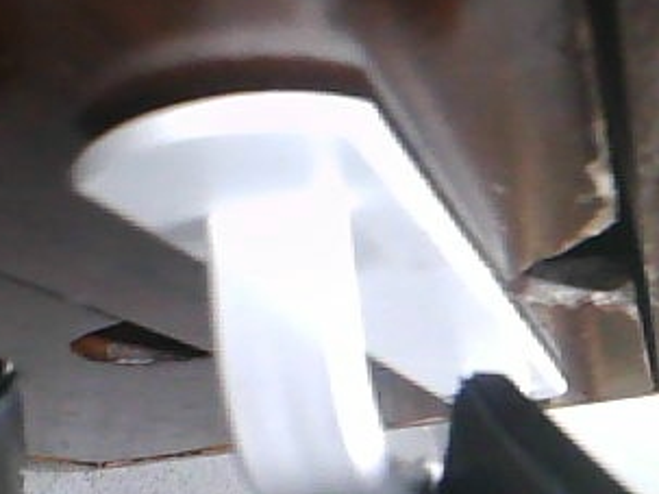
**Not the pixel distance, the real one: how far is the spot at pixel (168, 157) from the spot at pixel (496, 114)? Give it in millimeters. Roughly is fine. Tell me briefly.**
About 34 millimetres apart.

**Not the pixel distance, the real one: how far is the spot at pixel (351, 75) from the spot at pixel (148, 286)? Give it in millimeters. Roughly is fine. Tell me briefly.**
About 69 millimetres apart.

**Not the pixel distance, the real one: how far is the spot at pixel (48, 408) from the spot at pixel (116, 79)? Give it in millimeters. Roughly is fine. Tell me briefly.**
About 164 millimetres apart.

